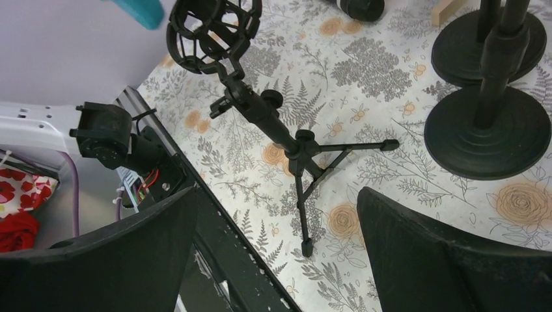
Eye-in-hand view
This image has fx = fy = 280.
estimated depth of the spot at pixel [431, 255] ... 0.077 m.
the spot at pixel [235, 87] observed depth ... 0.210 m.
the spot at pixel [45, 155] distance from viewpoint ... 0.694 m.
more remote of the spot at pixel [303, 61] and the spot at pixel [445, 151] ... The spot at pixel [303, 61].
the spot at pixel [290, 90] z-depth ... 0.457 m.
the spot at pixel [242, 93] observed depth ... 0.210 m.
